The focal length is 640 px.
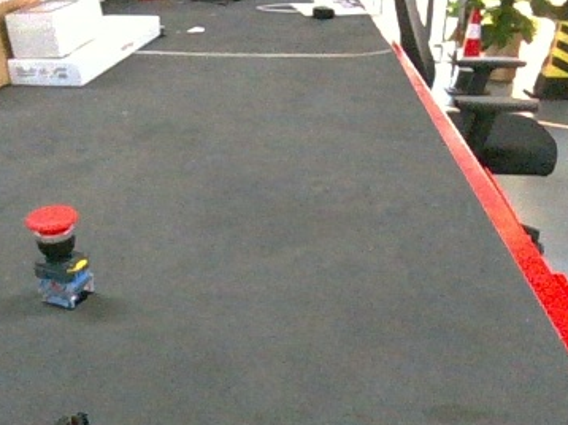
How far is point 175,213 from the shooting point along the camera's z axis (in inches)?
27.98

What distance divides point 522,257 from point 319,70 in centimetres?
81.2

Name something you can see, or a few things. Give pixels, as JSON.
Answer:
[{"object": "striped traffic cone", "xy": [564, 53]}, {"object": "office chair", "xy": [470, 73]}]

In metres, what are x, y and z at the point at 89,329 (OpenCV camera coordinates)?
(-0.154, 0.092, 0.495)

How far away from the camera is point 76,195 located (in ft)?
2.463

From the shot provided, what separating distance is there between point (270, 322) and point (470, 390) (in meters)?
0.164

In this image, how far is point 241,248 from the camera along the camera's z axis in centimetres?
63.2

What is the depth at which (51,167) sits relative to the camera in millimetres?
840

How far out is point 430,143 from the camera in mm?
944

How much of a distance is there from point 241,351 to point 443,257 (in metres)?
0.246

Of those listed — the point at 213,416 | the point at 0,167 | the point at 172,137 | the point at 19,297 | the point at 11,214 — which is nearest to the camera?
the point at 213,416

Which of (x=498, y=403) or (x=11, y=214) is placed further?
(x=11, y=214)

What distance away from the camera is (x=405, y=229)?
2.229 feet

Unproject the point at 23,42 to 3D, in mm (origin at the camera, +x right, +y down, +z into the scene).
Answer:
(-471, -304, 1190)

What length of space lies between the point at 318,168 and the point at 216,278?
313mm

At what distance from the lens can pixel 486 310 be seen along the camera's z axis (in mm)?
533

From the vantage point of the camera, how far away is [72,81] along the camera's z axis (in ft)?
3.958

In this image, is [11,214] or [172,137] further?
[172,137]
